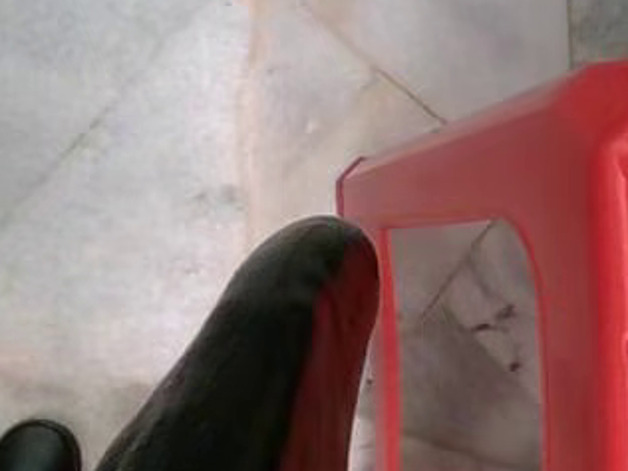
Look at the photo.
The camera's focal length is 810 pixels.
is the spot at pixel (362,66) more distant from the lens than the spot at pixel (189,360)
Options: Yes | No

Yes

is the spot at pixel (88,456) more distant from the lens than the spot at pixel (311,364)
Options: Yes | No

Yes

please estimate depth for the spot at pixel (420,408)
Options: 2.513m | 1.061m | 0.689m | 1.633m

0.689m

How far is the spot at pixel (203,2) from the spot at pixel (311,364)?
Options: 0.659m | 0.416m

0.659m

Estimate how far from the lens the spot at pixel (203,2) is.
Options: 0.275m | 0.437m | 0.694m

0.694m

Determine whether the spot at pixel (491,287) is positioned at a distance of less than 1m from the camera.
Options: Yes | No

Yes

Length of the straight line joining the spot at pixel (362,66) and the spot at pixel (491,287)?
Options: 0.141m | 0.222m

0.222m

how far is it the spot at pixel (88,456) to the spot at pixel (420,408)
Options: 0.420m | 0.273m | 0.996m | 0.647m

0.273m

